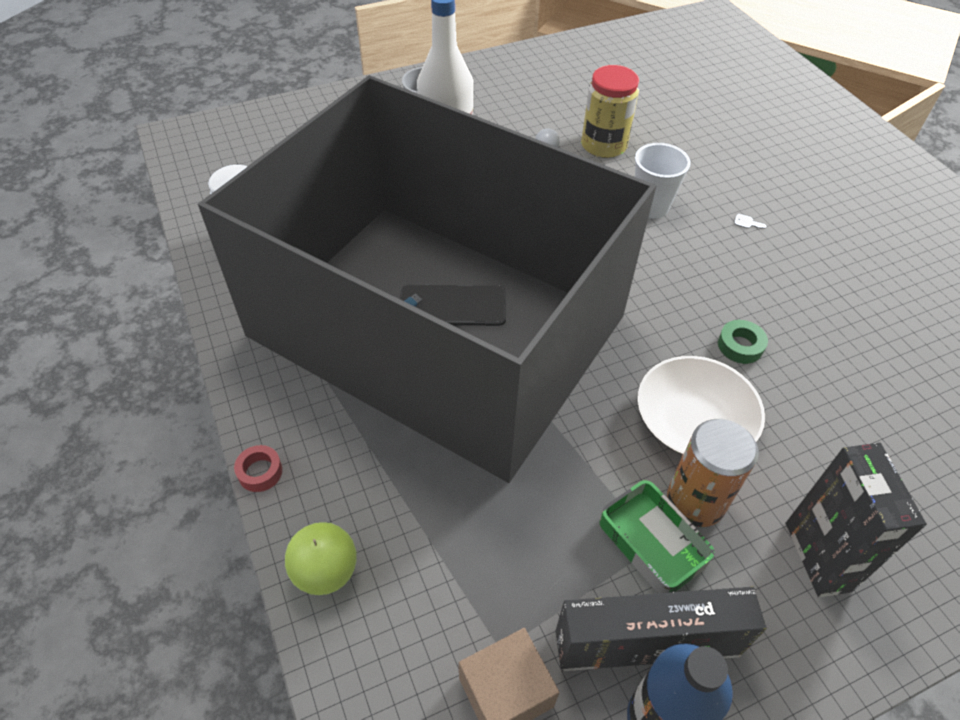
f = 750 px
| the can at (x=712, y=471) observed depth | 723mm |
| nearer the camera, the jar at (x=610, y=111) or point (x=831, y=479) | Point (x=831, y=479) |
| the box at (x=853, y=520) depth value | 689mm |
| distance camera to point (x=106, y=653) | 1472mm |
